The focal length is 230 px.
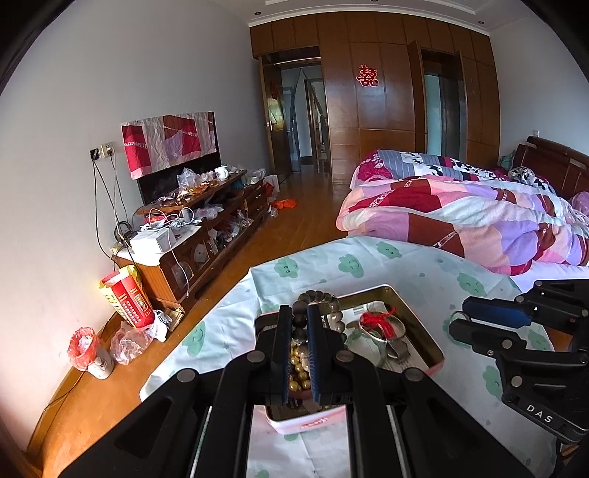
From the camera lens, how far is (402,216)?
0.660m

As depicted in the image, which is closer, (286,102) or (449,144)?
(449,144)

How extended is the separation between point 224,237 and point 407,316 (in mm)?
1535

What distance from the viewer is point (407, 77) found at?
2.034 m

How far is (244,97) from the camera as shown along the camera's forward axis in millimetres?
2272

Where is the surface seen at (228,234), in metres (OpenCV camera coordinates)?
(-0.524, -0.142, 1.667)

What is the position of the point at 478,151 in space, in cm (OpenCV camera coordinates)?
(247.0, -139.3, 210.2)

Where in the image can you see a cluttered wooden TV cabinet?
(199, 235)

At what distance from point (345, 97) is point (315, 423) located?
3.270m

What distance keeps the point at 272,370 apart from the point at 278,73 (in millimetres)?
4157

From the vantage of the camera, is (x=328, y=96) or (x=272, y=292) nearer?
(x=272, y=292)

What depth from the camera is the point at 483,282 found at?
31.7cm

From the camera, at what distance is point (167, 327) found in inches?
41.03

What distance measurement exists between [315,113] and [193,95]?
113.97 inches

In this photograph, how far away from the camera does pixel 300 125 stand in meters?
4.136

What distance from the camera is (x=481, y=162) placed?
2155 millimetres

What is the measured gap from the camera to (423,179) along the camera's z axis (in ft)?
2.792

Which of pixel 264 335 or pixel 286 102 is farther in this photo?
pixel 286 102

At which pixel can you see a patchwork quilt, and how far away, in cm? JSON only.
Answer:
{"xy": [460, 210], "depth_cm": 67.6}
